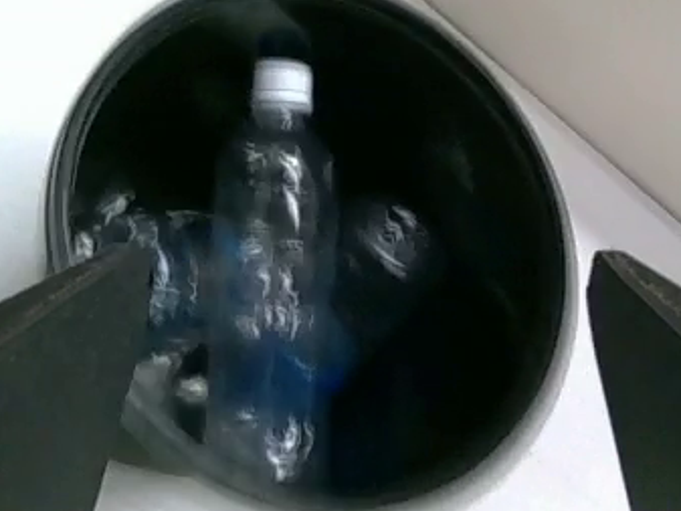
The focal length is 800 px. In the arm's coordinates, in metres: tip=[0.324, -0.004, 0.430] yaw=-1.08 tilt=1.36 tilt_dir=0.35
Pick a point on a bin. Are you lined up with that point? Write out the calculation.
Bin: pixel (562, 293)
Spot straight below the gripper: (4, 453)
Error right in the image ~ 0.192 m
Error up in the image ~ 0.061 m
Image right, in the arm's axes = (cos(yaw), sin(yaw)) = (cos(-1.08), sin(-1.08)) = (0.471, -0.882)
Image up, in the arm's axes = (-sin(yaw), cos(yaw)) = (0.882, 0.471)
Move = error right * image right + error up * image up = 0.192 * (0.471, -0.882) + 0.061 * (0.882, 0.471) = (0.144, -0.141) m
Target = tip + move = (0.324, -0.004) + (0.144, -0.141) = (0.468, -0.145) m
Distance to move = sqrt(0.144**2 + (-0.141)**2) = 0.202 m
Lined up (within 0.02 m)? 0.202 >= 0.02, so no
